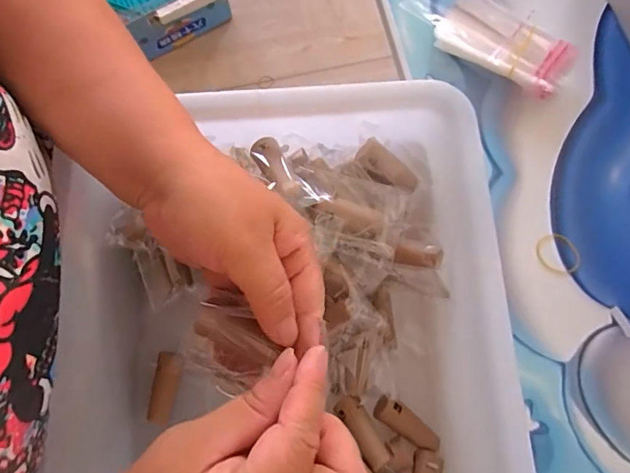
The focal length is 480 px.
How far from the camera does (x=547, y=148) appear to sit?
0.377 m

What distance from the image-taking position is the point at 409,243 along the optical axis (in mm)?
348

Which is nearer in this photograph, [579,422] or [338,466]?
[338,466]

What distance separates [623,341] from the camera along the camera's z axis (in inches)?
14.54

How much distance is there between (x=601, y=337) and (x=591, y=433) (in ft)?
0.213

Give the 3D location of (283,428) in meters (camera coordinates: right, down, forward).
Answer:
(-0.013, 0.077, 0.208)

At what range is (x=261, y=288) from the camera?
0.236 m

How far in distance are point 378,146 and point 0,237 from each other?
9.56 inches

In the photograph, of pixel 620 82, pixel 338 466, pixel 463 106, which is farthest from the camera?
pixel 620 82

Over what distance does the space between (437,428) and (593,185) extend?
0.738 feet

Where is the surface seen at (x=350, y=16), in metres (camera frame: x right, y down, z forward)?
(0.074, -0.467, 0.979)

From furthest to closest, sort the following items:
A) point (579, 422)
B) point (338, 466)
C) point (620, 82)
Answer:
point (620, 82) > point (579, 422) > point (338, 466)

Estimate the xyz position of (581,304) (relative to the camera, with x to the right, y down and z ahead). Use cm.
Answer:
(19.4, 4.7, 37.3)

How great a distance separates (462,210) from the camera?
343mm

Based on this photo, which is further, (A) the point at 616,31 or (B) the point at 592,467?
(A) the point at 616,31

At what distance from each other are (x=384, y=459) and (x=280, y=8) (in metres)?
0.858

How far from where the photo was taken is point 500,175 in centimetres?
38.1

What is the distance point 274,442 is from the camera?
0.673ft

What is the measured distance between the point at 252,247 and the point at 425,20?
25.9 cm

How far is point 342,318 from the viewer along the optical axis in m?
0.347

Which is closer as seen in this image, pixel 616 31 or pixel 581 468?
pixel 581 468

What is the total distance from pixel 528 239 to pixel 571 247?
0.032m

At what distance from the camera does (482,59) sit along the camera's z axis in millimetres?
375
